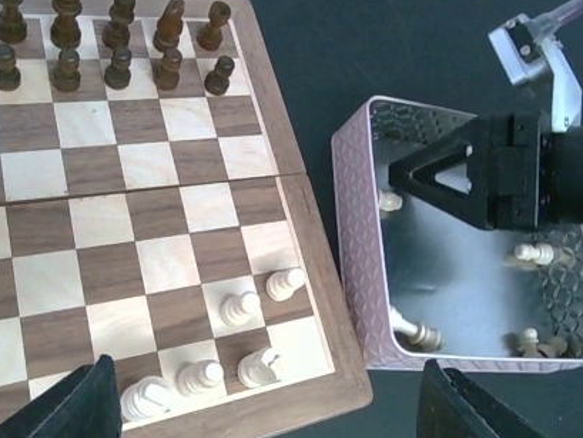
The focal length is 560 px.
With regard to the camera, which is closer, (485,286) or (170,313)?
(170,313)

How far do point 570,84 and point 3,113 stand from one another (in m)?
0.317

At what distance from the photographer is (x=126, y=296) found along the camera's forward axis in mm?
285

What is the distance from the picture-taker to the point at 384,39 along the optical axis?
18.55 inches

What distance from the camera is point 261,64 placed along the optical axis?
0.376 meters

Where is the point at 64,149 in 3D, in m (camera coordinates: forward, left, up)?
(0.299, 0.124, 0.038)

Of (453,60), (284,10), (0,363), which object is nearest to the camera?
(0,363)

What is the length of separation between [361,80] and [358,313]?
7.78 inches

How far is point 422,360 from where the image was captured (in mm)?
322

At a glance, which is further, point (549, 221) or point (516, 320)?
point (516, 320)

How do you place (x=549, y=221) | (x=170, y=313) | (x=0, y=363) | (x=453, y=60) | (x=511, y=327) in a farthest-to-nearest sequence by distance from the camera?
(x=453, y=60) > (x=511, y=327) > (x=549, y=221) > (x=170, y=313) > (x=0, y=363)

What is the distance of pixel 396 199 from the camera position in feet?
1.300

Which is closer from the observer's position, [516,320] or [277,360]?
[277,360]

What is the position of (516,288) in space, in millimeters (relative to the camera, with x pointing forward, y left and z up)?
(422, -166, -51)

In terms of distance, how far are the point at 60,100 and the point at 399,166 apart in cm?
21.4

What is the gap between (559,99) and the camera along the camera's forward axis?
12.54 inches

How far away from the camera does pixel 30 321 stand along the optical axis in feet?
0.861

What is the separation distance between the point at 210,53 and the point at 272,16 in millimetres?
93

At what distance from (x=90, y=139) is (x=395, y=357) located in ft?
0.685

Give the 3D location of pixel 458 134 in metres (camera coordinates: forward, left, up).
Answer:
(0.339, -0.100, 0.051)

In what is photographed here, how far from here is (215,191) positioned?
0.326 metres

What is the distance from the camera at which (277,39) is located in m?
0.424

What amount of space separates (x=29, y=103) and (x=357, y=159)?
19.9cm
